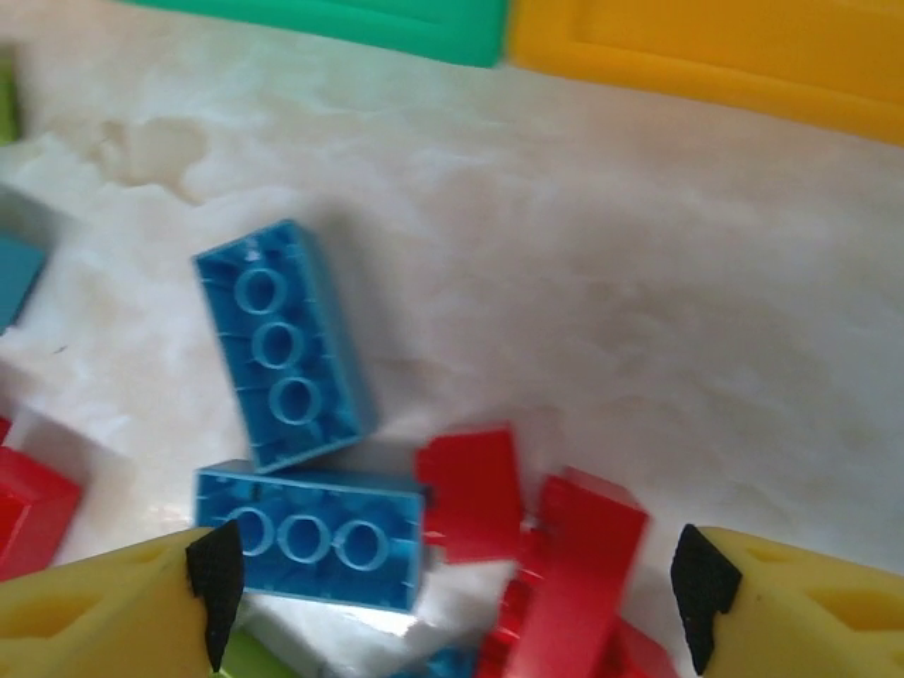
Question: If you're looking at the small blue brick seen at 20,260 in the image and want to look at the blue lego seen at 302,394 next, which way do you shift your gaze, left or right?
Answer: right

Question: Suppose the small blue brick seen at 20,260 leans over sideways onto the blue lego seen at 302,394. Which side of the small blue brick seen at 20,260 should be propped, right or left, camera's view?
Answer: right

